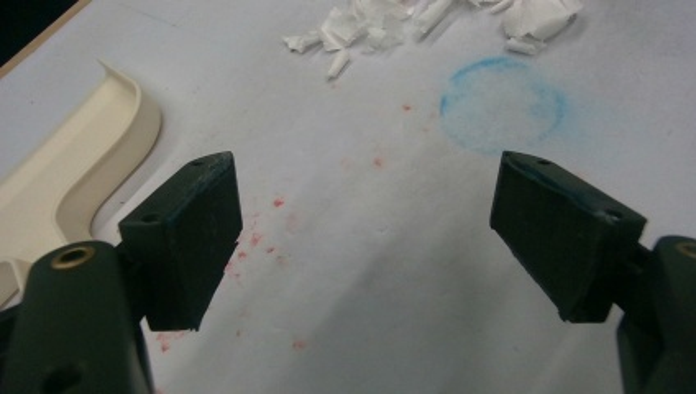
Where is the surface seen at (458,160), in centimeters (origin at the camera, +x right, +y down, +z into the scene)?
(4.2, -1.4, 13.5)

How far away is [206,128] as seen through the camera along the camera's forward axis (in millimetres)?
192

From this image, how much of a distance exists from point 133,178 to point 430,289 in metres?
0.17

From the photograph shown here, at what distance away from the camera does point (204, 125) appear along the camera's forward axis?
19.3 centimetres

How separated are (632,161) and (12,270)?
253 millimetres

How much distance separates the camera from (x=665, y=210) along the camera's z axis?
0.348ft

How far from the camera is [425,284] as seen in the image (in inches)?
4.63

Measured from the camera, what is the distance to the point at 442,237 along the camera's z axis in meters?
0.12

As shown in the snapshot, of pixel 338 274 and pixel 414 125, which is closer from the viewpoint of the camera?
pixel 338 274

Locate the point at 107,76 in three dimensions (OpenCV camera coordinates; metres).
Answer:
(-0.162, -0.081, 0.238)

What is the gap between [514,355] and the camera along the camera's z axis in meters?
0.10

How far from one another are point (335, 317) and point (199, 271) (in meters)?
0.06

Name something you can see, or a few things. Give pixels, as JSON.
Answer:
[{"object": "blue ring stain", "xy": [501, 104]}]

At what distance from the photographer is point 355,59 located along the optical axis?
18.0 centimetres

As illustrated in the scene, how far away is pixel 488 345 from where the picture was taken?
10.4 centimetres

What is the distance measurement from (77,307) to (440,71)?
152 millimetres

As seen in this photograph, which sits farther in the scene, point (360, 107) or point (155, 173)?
point (155, 173)
